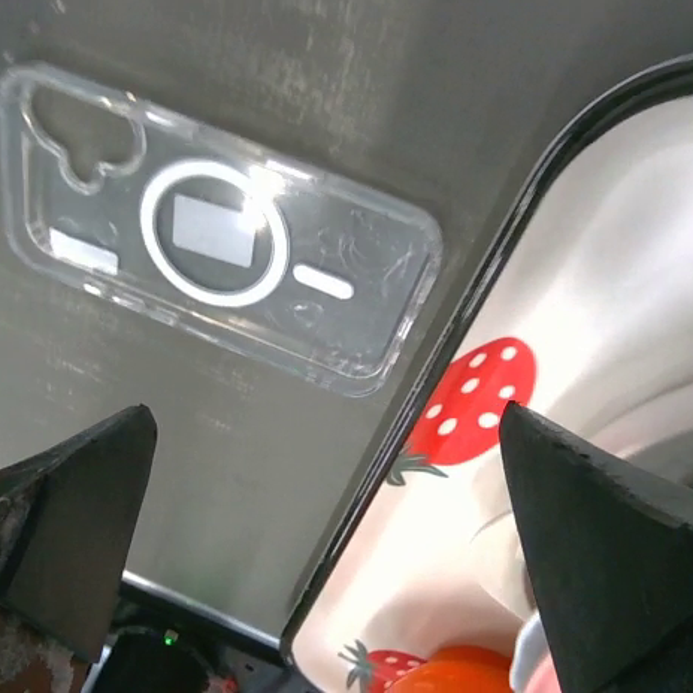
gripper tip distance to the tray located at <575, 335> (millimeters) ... 90
